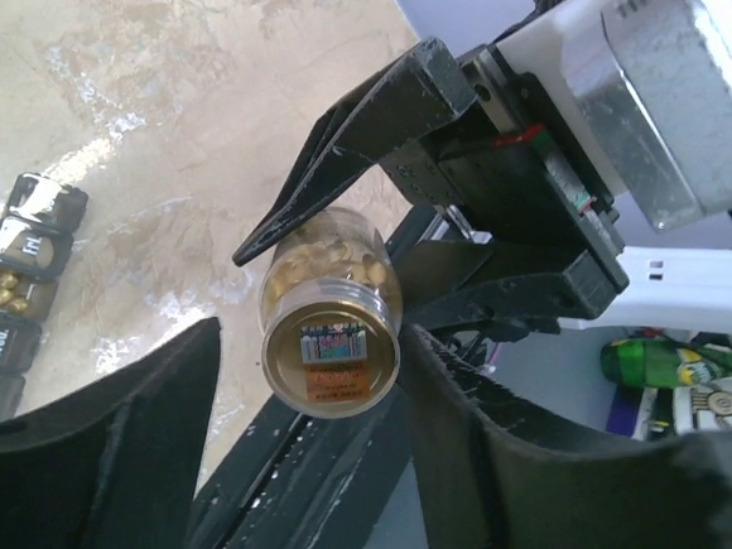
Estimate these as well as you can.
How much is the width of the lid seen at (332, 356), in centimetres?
4 cm
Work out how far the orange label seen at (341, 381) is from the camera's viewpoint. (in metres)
0.14 m
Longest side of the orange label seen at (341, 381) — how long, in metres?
0.02 m
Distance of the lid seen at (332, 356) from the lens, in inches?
6 in
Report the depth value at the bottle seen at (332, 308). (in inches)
5 in
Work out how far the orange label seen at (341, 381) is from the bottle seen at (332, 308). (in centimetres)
2 cm
